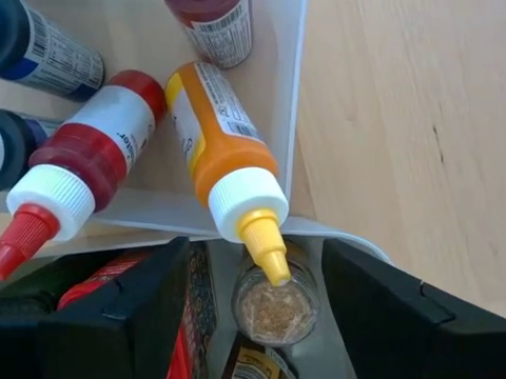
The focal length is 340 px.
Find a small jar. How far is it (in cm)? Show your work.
Location: (275, 311)
Opposite edges: (233, 313), (316, 283)
Apparent span = sqrt((316 - 233)^2 + (313 - 283)^2) = 88 px
True span: about 3.9 cm
Depth = focal length * true span / apparent span = 340 * 3.9 / 88 = 15.1 cm
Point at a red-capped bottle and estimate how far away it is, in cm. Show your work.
Location: (83, 161)
Opposite edges: (41, 147), (103, 209)
Apparent span = sqrt((103 - 41)^2 + (209 - 147)^2) = 88 px
True span: about 3.2 cm
Depth = focal length * true span / apparent span = 340 * 3.2 / 88 = 12.4 cm
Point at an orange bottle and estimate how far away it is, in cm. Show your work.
Location: (233, 168)
Opposite edges: (197, 196), (270, 153)
Apparent span = sqrt((270 - 197)^2 + (196 - 153)^2) = 85 px
True span: about 3.1 cm
Depth = focal length * true span / apparent span = 340 * 3.1 / 85 = 12.4 cm
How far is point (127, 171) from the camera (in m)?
0.15
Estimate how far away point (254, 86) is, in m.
0.20
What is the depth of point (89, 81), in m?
0.18
